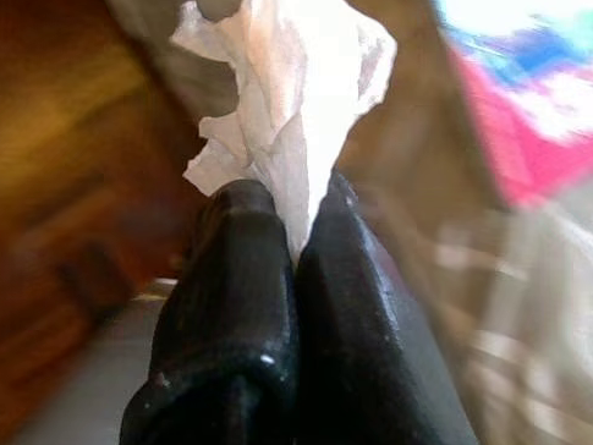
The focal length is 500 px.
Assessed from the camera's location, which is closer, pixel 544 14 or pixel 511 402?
pixel 544 14

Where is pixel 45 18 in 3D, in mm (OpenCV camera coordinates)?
(-427, -347, 802)

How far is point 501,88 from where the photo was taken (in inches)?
8.29

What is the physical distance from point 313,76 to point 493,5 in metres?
0.161

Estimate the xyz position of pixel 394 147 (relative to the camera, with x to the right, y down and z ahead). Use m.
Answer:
(0.042, -0.033, 0.218)

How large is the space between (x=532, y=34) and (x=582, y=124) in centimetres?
4.5

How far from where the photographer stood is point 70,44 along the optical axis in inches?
31.71

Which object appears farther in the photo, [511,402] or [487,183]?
[511,402]

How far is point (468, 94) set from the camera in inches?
8.26

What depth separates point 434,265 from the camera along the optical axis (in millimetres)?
242

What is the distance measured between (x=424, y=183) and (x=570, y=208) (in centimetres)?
7.0

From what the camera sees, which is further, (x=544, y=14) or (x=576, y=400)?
(x=576, y=400)

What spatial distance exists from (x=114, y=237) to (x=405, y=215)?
69.6cm

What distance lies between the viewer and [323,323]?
0.193ft

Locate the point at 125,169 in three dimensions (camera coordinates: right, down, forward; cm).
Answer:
(-29.5, -9.1, 81.9)

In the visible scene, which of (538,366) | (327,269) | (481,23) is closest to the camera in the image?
(327,269)

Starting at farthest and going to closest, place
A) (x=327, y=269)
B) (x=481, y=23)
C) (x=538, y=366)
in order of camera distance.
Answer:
(x=538, y=366) > (x=481, y=23) > (x=327, y=269)

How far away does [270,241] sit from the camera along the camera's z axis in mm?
62

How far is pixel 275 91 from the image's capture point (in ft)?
0.254

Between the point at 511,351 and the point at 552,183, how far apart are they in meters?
0.088

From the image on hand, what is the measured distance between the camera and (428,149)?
21.6 centimetres

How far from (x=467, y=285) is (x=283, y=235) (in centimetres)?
19.8

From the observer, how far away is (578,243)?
24.1 centimetres
